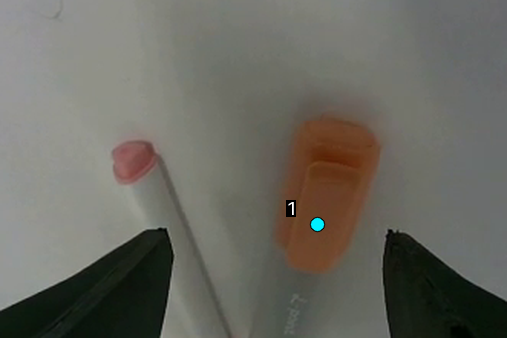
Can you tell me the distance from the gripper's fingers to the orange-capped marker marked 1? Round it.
about 2 centimeters
